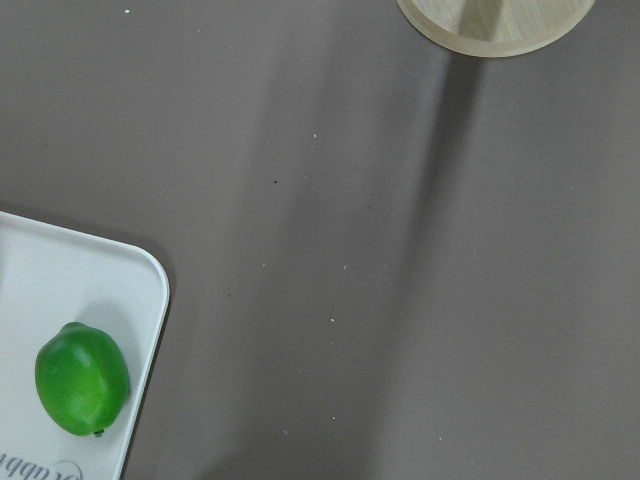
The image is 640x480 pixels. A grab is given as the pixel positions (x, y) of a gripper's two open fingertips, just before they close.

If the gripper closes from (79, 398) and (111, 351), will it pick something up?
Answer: No

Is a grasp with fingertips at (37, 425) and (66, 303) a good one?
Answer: No

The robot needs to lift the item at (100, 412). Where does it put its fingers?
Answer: [[56, 426], [134, 323]]

